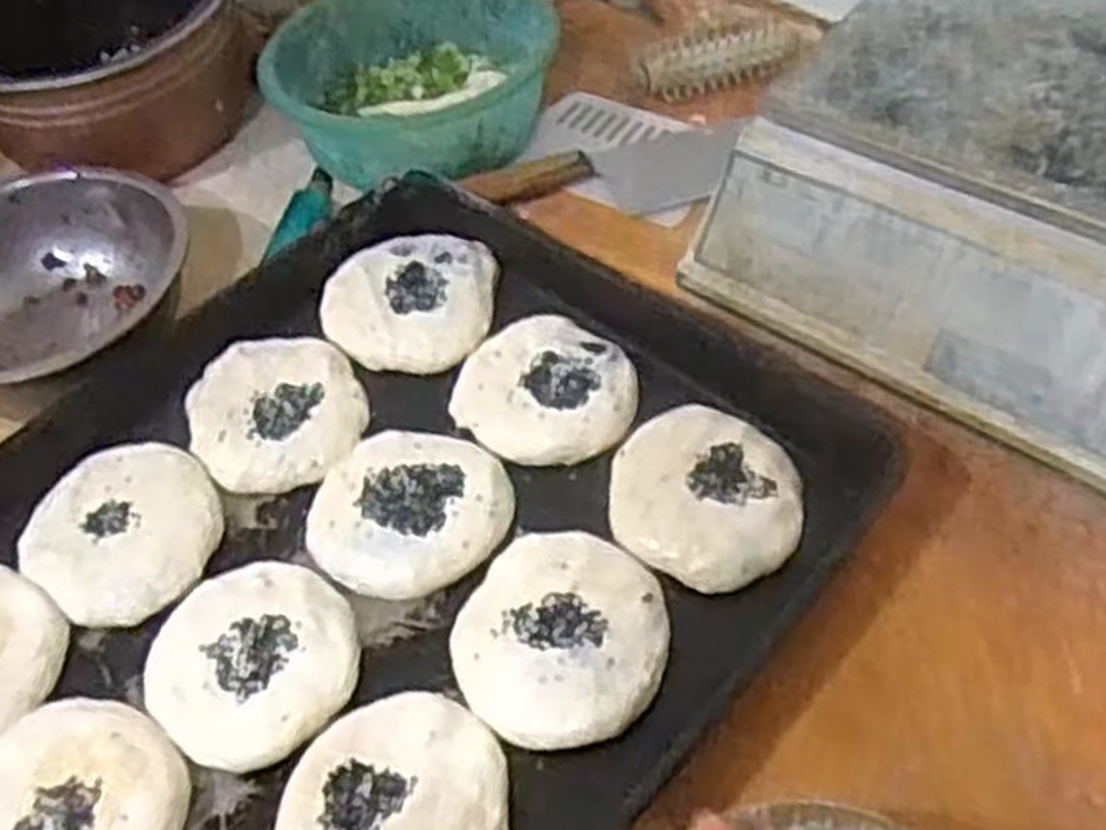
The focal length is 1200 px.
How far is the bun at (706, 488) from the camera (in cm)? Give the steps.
Endpoints: (608, 500), (803, 500)
Real span ≈ 10.4 cm
Apparent span = 803 - 608 = 195 px
Depth = focal length · real span / apparent span = 1200 · 10.4 / 195 = 64.0 cm
